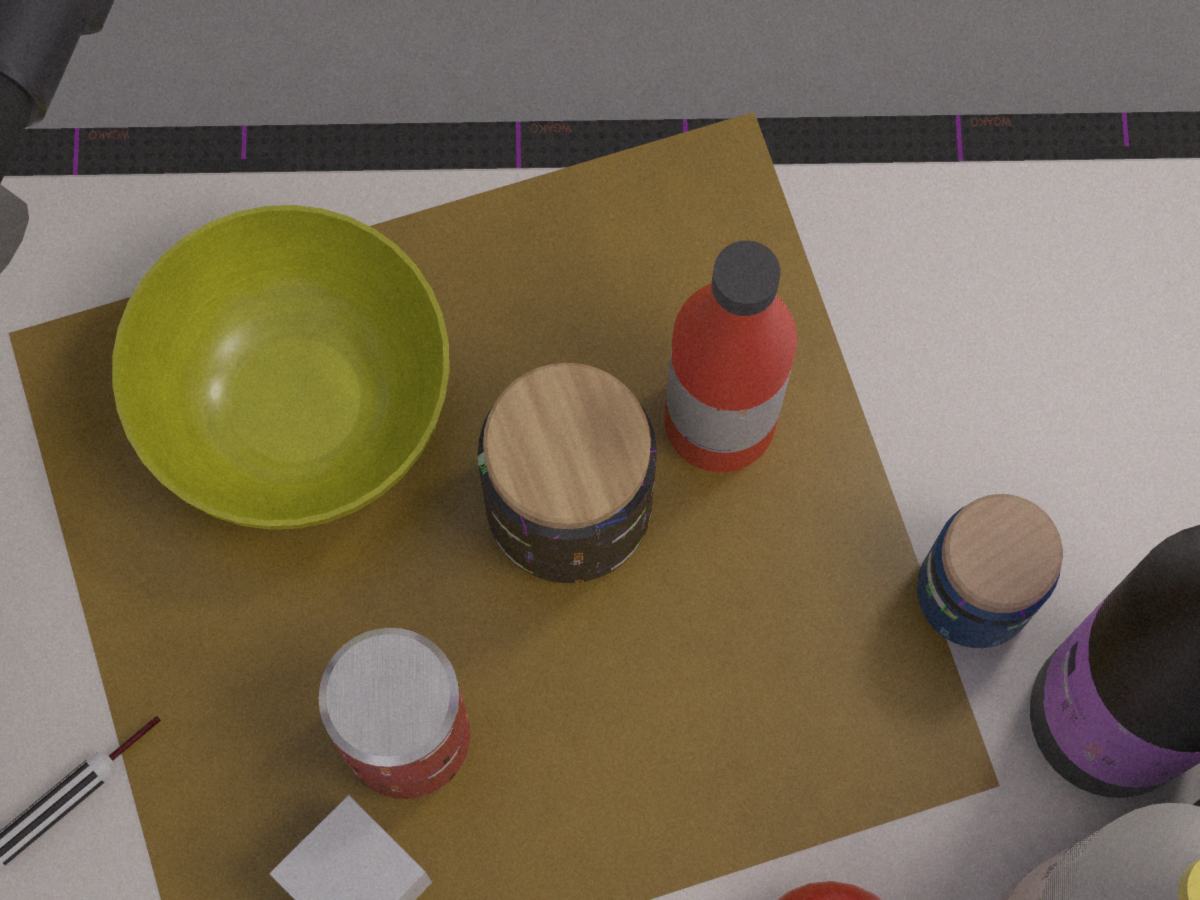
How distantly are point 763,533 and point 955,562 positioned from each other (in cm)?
13.4

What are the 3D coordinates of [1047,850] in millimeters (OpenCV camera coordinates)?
(229, 205, 1249)

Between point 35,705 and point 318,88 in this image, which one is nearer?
point 35,705

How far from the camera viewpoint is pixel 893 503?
1297 mm

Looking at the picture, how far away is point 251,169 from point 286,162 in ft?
0.096

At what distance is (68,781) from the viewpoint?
1241 millimetres

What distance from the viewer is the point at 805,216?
4.402ft

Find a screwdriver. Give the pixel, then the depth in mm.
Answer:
[62,799], 1238 mm

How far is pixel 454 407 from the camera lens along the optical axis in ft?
4.300

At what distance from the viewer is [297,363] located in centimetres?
131.3

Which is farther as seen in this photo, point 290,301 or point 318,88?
point 318,88

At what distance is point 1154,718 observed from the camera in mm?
1067

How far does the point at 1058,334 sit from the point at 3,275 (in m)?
0.574

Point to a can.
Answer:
(395,712)

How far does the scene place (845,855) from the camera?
1.248m

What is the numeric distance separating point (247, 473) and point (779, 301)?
0.311 meters

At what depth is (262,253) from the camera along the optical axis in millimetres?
1296

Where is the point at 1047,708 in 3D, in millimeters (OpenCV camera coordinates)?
(224, 129, 1220)

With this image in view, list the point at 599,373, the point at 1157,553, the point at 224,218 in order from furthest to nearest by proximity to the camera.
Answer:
the point at 224,218 > the point at 599,373 > the point at 1157,553
